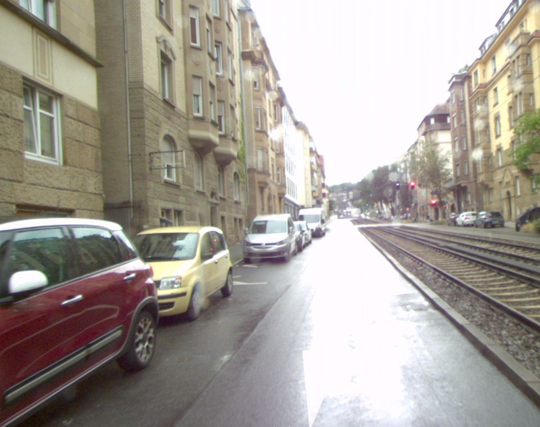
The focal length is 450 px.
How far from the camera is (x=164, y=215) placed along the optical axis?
18.6 metres

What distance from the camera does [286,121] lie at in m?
56.2

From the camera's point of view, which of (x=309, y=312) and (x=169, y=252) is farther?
(x=169, y=252)

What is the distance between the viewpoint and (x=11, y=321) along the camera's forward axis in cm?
318

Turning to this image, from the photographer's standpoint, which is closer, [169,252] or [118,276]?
[118,276]

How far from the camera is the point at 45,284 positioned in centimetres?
398

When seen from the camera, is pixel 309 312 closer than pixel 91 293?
No

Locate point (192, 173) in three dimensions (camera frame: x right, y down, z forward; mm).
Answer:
(-3226, -1750, 21038)

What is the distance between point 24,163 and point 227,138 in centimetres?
1473

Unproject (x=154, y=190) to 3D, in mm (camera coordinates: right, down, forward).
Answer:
(-3904, -816, 17092)

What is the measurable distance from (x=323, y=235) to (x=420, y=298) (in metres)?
28.2

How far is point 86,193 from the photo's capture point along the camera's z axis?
12.9 metres

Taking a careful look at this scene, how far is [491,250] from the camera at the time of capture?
18.3m

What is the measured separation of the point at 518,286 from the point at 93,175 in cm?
1126

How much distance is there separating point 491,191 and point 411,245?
29.0m

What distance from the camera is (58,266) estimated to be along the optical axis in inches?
164

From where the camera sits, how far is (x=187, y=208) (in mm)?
20209

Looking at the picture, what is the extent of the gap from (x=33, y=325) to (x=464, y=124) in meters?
59.0

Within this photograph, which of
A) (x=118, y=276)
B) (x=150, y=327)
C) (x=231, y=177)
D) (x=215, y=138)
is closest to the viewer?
(x=118, y=276)

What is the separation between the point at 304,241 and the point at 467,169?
133 ft

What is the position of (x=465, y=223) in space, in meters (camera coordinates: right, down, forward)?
(19.10, 0.92, 40.56)

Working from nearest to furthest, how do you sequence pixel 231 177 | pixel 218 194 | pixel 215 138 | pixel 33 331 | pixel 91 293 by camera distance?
pixel 33 331, pixel 91 293, pixel 215 138, pixel 218 194, pixel 231 177

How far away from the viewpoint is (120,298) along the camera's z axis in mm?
4821
